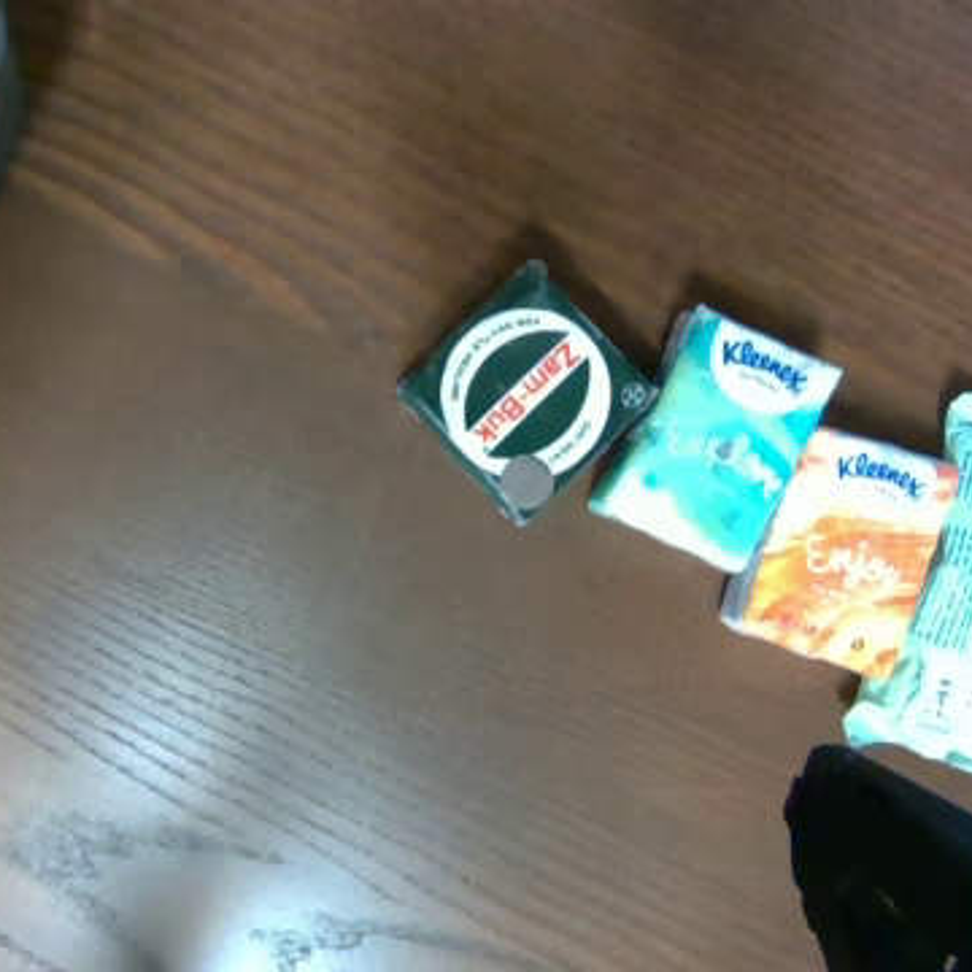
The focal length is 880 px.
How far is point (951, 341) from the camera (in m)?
0.306
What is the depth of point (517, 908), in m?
0.321
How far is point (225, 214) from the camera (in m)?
0.308
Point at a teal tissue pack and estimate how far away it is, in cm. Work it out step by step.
Position in the image: (692, 487)
Edge pixels: (666, 542), (764, 335)
Size in the image = √((764 - 666)² + (542 - 335)²) = 229 px
Physical size ≈ 7.3 cm
Depth = focal length · physical size / size in the image = 880 · 7.3 / 229 = 28.1 cm
